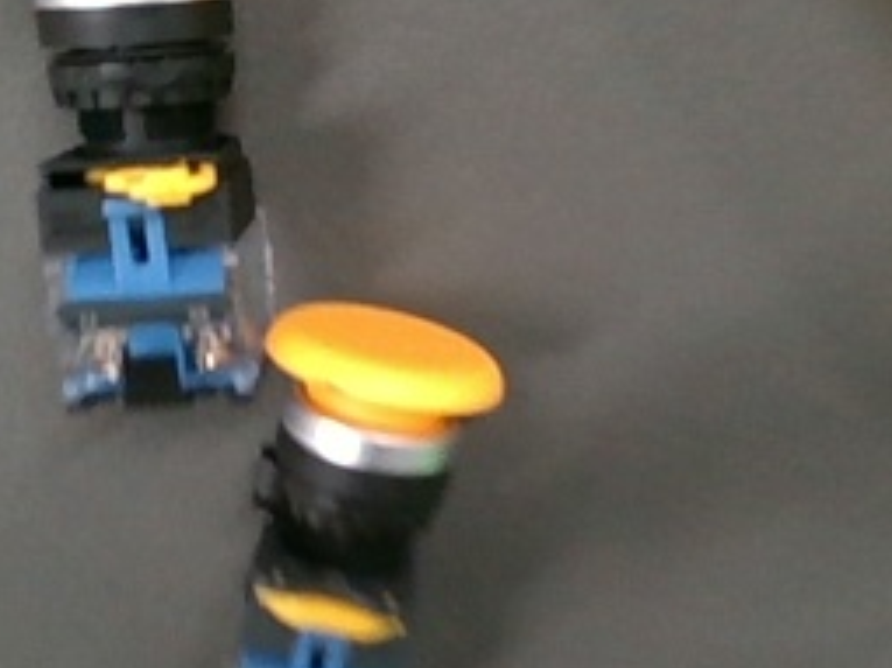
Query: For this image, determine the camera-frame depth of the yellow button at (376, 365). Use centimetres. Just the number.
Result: 21.0
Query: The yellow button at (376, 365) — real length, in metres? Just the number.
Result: 0.038
